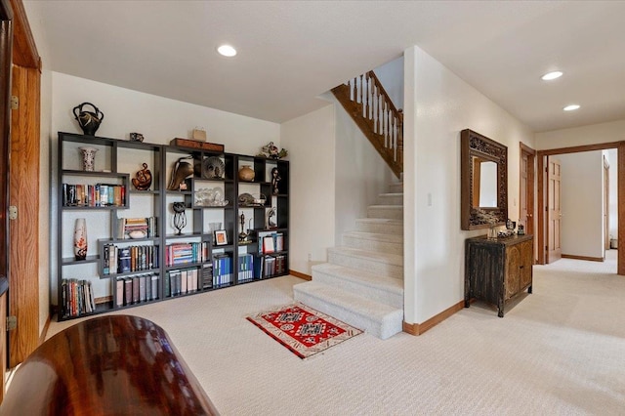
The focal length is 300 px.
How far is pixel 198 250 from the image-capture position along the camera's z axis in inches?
146

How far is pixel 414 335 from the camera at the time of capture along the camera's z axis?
8.36 ft

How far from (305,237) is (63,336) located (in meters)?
3.47

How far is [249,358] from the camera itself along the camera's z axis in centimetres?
217

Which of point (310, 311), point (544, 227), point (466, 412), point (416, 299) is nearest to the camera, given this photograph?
point (466, 412)

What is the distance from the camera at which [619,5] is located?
201cm

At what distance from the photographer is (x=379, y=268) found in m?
3.26

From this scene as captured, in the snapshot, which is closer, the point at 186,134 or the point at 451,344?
the point at 451,344

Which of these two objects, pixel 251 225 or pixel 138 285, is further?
pixel 251 225

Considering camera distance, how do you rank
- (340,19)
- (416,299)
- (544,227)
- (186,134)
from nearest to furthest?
(340,19)
(416,299)
(186,134)
(544,227)

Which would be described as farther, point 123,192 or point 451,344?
point 123,192

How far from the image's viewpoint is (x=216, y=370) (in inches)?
79.4

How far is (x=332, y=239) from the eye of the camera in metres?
4.03

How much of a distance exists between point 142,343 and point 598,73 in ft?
14.3

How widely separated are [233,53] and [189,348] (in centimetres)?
244

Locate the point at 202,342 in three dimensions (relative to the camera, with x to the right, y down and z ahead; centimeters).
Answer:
(-88, 107, 242)

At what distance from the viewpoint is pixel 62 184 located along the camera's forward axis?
2893mm

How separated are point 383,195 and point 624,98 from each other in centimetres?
305

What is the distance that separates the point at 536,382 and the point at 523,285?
188 cm

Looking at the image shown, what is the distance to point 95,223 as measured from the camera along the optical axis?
321 cm

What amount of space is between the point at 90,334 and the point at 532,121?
584cm

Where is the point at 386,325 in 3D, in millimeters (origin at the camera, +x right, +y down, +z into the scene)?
(606, 967, 2492)

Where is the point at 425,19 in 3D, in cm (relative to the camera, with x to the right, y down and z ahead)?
(80, -133, 214)
